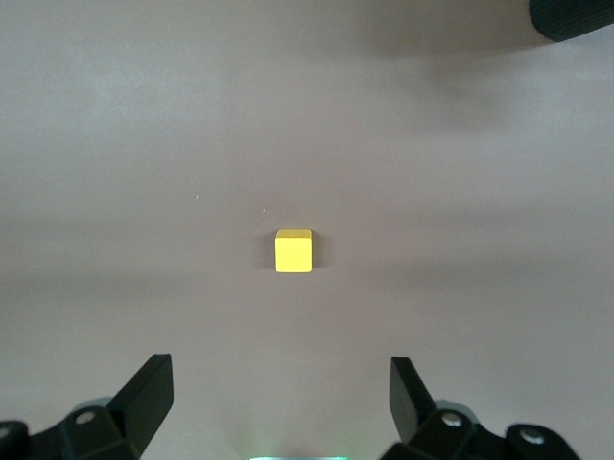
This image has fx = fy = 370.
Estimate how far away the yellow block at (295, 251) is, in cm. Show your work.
True size ≈ 5.0 cm
Opposite edges: (274, 251), (312, 251)
Size in the image = 312 - 274 = 38 px
Depth = focal length × true size / size in the image = 370 × 5.0 / 38 = 48.7 cm
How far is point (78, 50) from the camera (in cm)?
49.0
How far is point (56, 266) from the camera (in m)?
0.57
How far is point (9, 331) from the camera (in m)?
0.60
